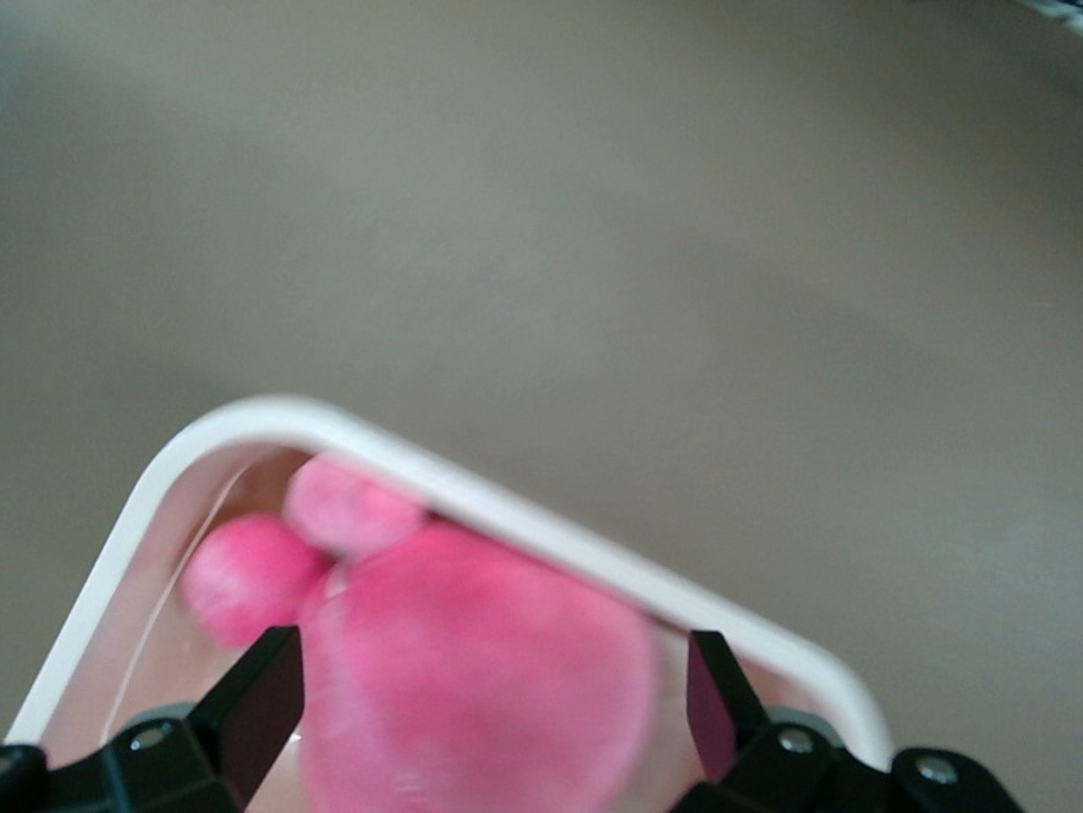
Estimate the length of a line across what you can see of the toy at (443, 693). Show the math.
Actual span ≈ 21.0 cm
Opposite edges: (189, 567), (624, 783)
Span in the image = sqrt((624 - 189)^2 + (783 - 567)^2) = 486 px
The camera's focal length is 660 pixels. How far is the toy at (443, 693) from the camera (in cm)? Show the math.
Distance = focal length * actual span / span in the image = 660 * 21.0 / 486 = 28.5 cm
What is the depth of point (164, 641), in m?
0.312
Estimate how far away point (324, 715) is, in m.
0.266
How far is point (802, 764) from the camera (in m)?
0.099
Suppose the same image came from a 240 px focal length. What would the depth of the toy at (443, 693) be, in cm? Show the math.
Distance = focal length * actual span / span in the image = 240 * 21.0 / 486 = 10.4 cm
